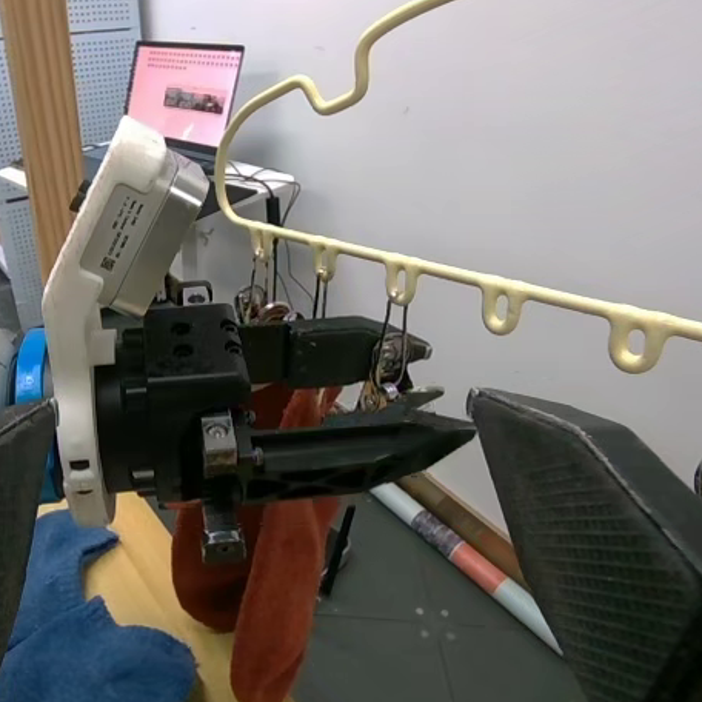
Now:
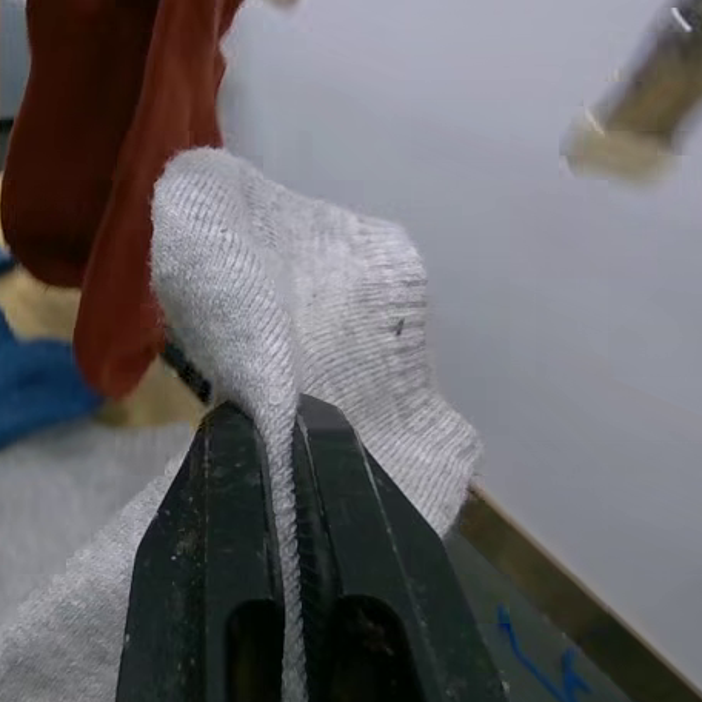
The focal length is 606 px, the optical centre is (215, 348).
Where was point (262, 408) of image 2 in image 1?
moved
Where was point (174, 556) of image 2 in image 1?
on the gripper
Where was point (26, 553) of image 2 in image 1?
out of view
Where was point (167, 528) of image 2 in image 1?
on the gripper
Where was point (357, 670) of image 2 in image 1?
on the gripper
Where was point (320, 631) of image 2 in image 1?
on the gripper
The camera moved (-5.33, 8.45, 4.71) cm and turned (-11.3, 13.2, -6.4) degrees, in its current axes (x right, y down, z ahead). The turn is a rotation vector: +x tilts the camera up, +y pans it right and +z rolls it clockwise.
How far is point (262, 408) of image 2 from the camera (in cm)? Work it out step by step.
Same point in image 1: it moved, so can't triangulate
Estimated depth ≈ 8.6 cm
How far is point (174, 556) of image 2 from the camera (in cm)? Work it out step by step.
Same point in image 1: it moves with the camera, so can't triangulate
Estimated depth ≈ 6.5 cm
